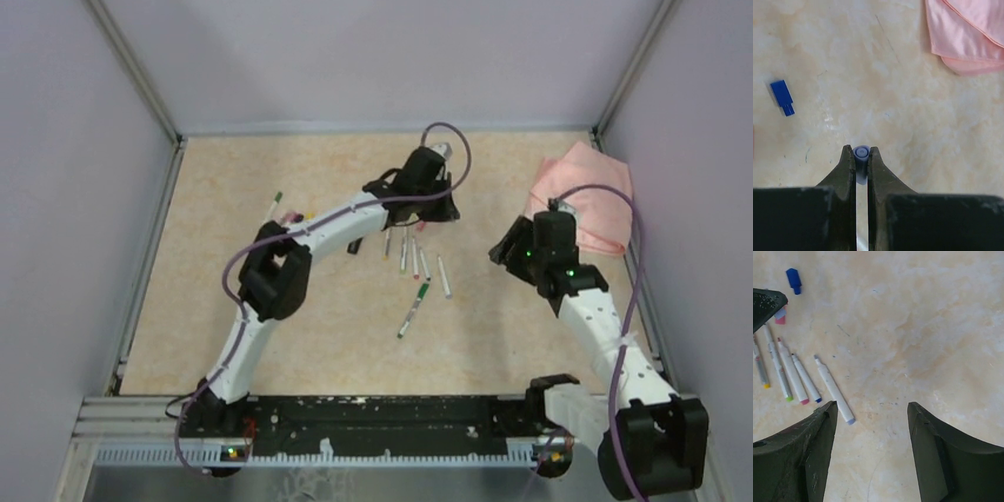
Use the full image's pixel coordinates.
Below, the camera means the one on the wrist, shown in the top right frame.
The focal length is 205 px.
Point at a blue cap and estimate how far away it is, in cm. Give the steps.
Position in the image: (782, 96)
Edge pixels: (776, 81), (790, 115)
Size in the image = sqrt((790 - 776)^2 + (115 - 81)^2) = 37 px
Real size ≈ 3.3 cm
Distance = focal length * real size / size in the image = 205 * 3.3 / 37 = 18.3 cm
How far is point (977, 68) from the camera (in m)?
0.331
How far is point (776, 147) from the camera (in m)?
0.200
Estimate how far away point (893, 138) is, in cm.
26.6
